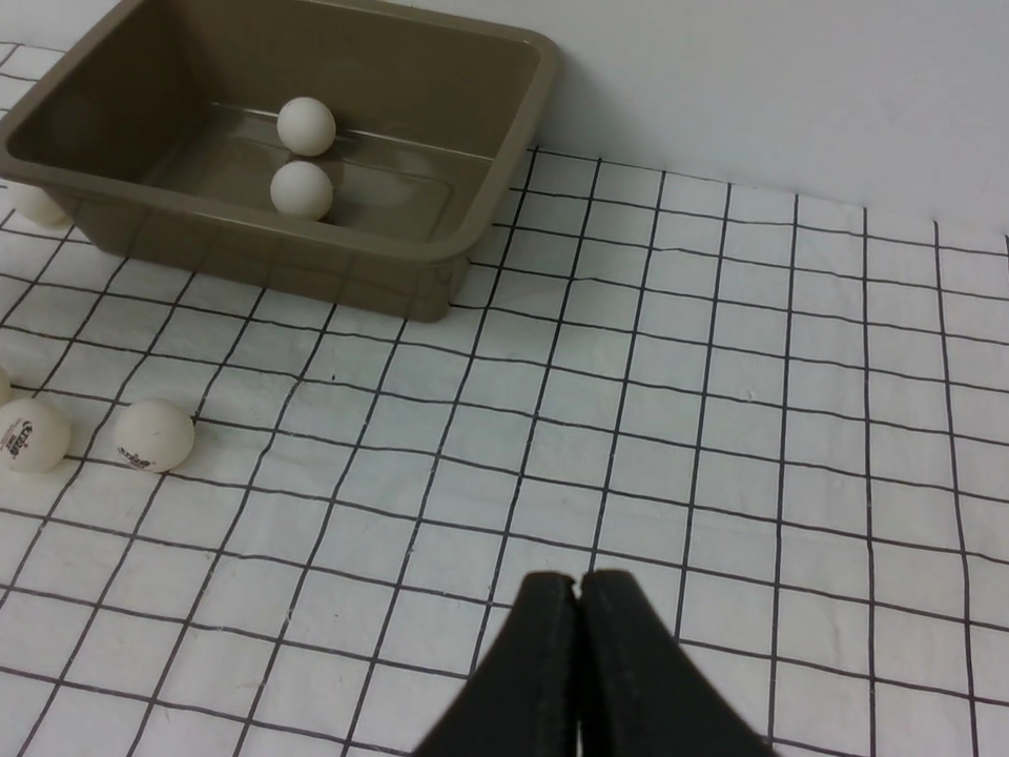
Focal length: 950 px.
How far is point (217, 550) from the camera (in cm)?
49.6
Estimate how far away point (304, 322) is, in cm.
59.6
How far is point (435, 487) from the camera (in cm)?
52.3
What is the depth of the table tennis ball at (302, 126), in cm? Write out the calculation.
True span ~ 4.0 cm
Edge pixels: (278, 126), (335, 126)
Span in pixels = 335 - 278 = 57 px
Distance = focal length * true span / span in pixels = 950 * 4.0 / 57 = 66.7 cm
